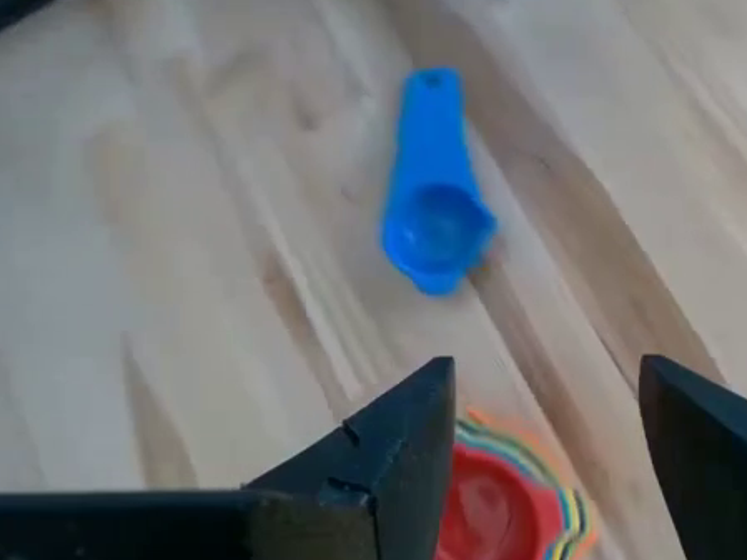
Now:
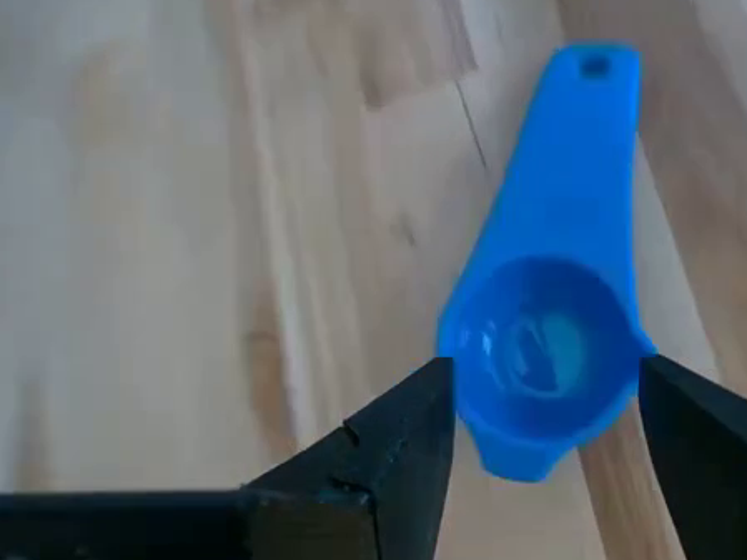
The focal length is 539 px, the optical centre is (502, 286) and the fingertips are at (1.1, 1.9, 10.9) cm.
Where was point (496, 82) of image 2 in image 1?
[378, 99]
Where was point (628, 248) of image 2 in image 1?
[472, 172]
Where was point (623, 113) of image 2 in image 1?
[453, 103]
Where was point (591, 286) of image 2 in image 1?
[455, 190]
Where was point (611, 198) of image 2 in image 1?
[456, 146]
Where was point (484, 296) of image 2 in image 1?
[403, 209]
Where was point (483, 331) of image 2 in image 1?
[407, 227]
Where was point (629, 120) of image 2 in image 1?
[457, 106]
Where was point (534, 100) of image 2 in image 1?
[404, 104]
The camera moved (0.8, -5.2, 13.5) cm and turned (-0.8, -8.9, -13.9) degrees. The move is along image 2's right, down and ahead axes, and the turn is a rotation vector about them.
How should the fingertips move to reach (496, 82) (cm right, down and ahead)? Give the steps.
Match in image 1: (378, 99)
Lens distortion: small, but the parallax is too slight for a reliable depth
Depth ≈ 18.8 cm
Right of the camera = (x − centre x) × depth / focal length = (496 − 502) × 18.8 / 539 = -0.2 cm
Down from the camera = (y − centre y) × depth / focal length = (82 − 286) × 18.8 / 539 = -7.1 cm
From the fingertips = (right, down, depth) − fingertips = (-0.2, -7.1, 18.8) − (1.1, 1.9, 10.9) = (-1.3, -9.0, 7.9) cm
Would the fingertips close on that exact spot? no
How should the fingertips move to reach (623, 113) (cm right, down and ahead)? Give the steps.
Match in image 1: (453, 103)
Lens distortion: small
Corrected for the turn = (453, 103) rotated by (0.8, 8.9, 13.9) degrees = (583, 97)
Parallax in x = 583 − 623 = -40 px
Pixels from centre = 583 − 502 = 81 px
Depth = (focal length × move right − pixels from centre × move ahead) / parallax = (539 × 0.8 − 81 × 13.5) / (-40) = (431.2 − 1093.5) / (-40) = -662.3 / (-40) = 16.6 cm
Right of the camera = (x − centre x) × depth / focal length = (623 − 502) × 16.6 / 539 = 3.7 cm
Down from the camera = (y − centre y) × depth / focal length = (113 − 286) × 16.6 / 539 = -5.3 cm
From the fingertips = (right, down, depth) − fingertips = (3.7, -5.3, 16.6) − (1.1, 1.9, 10.9) = (2.6, -7.2, 5.7) cm
Would the fingertips close on that exact spot? no
